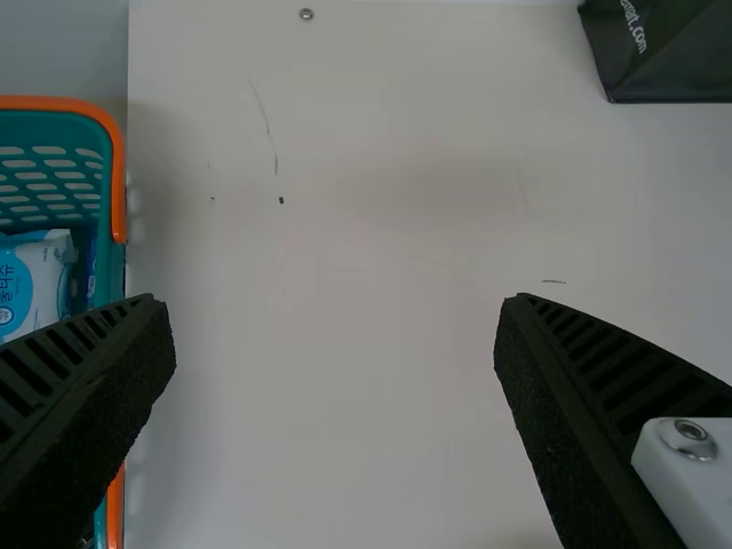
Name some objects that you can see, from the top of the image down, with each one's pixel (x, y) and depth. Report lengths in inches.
1. black bag: [645, 50], 16.7 in
2. teal plastic basket: [62, 160], 15.4 in
3. blue white plastic package: [34, 265], 17.2 in

